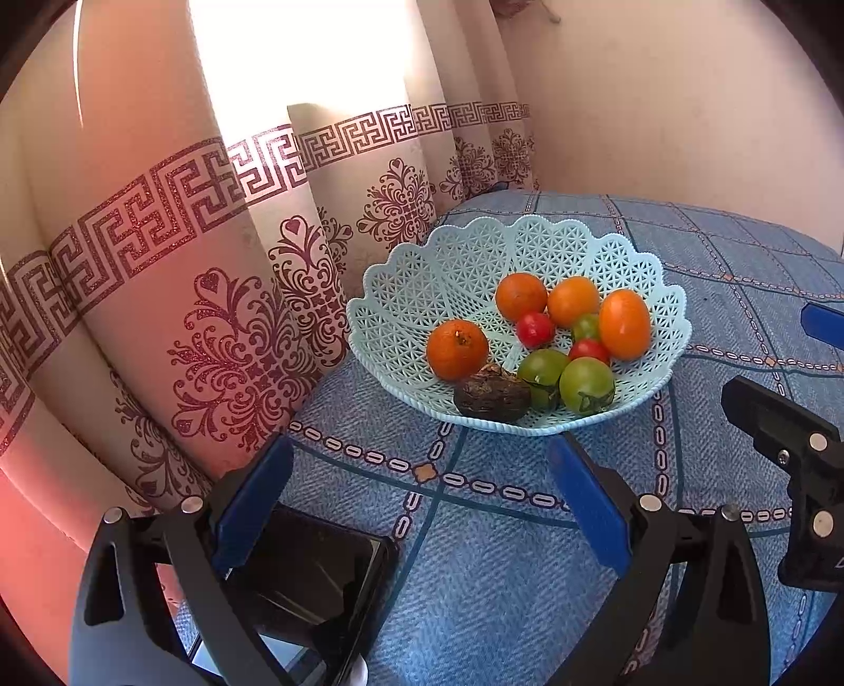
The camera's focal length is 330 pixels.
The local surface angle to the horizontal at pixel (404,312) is 45 degrees.
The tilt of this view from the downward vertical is 51 degrees.
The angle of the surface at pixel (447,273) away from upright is 42 degrees.
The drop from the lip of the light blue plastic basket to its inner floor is 0.052 m.
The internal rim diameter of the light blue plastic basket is 0.206 m.
